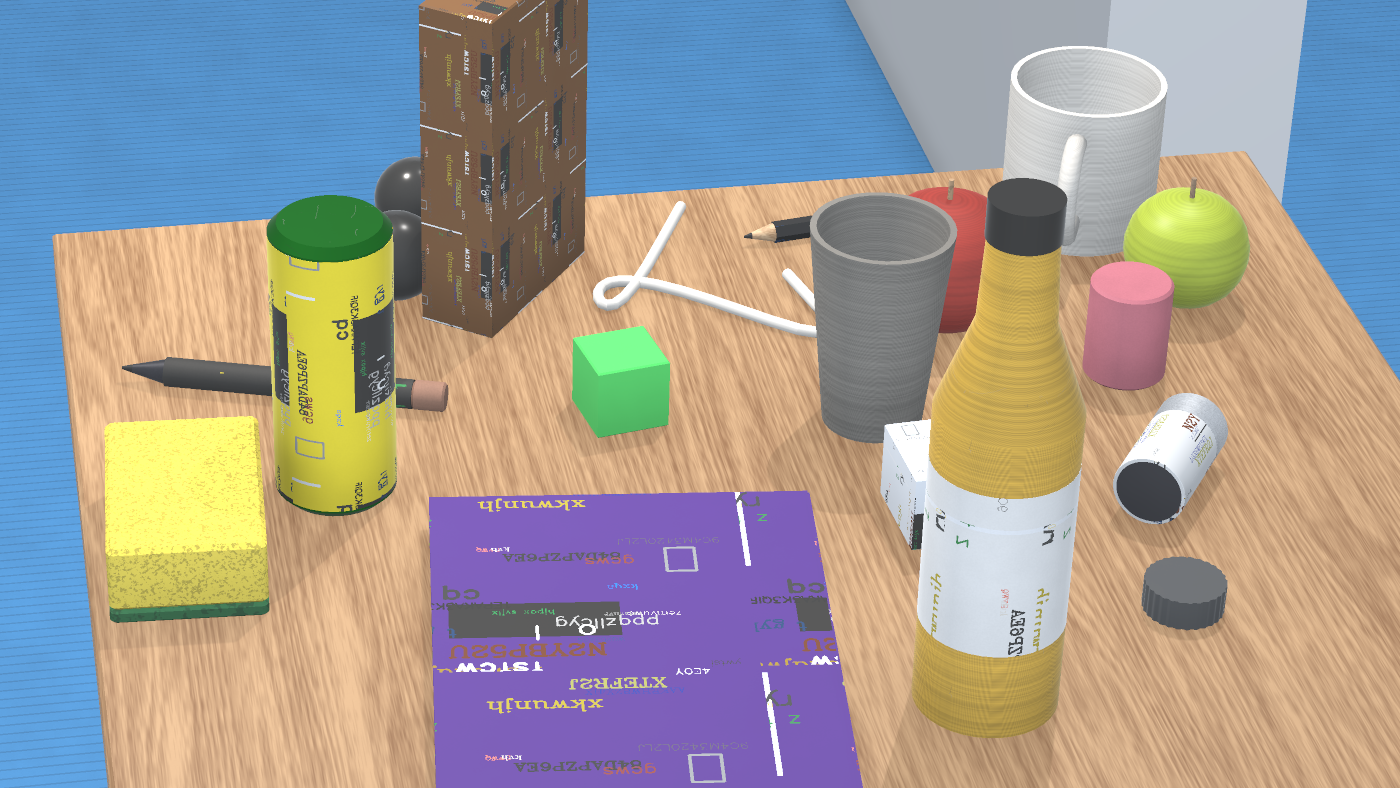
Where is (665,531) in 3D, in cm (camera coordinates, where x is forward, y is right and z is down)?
(159.6, -1.5, 5.9)

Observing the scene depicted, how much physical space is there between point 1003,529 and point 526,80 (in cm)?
38.4

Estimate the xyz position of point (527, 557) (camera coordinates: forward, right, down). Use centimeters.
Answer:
(157.6, -7.3, 6.9)

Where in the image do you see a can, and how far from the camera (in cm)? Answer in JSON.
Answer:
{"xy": [332, 354], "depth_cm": 157.4}

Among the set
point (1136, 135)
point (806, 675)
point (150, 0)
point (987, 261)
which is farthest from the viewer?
point (150, 0)

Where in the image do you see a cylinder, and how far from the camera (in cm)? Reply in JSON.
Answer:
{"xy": [1128, 325], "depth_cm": 170.9}

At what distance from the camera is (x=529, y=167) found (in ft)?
5.706

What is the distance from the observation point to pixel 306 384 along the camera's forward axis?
1583mm

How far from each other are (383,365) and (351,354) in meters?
0.020

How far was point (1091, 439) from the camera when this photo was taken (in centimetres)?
169.2

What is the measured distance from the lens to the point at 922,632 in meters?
1.497

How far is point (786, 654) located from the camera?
4.995 feet

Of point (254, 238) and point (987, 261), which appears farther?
point (254, 238)

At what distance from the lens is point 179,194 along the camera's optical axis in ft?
10.945

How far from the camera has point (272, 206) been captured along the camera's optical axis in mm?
3322

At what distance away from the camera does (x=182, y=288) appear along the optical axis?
1.783 meters

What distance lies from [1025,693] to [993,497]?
0.097 metres

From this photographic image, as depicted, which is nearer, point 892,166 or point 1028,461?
point 1028,461

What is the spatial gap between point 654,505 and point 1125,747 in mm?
241
